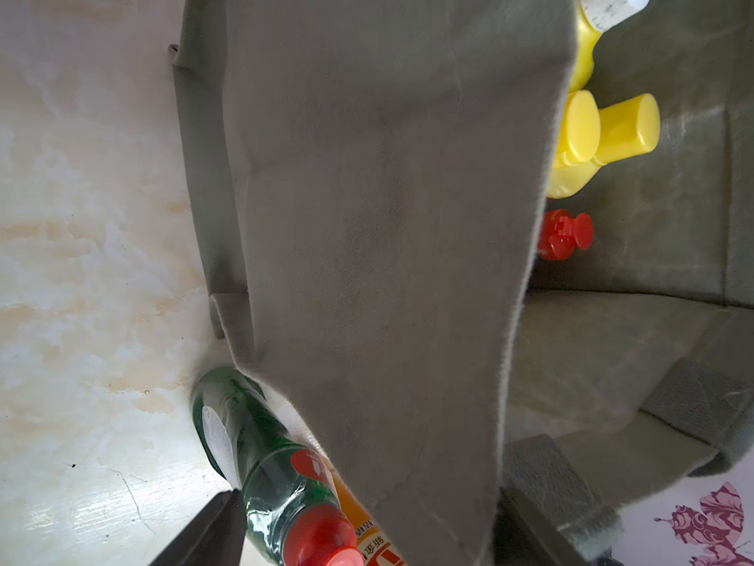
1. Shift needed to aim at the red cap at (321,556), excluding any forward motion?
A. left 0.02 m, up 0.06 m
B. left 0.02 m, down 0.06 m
B
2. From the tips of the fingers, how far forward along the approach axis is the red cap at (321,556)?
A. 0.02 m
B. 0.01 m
A
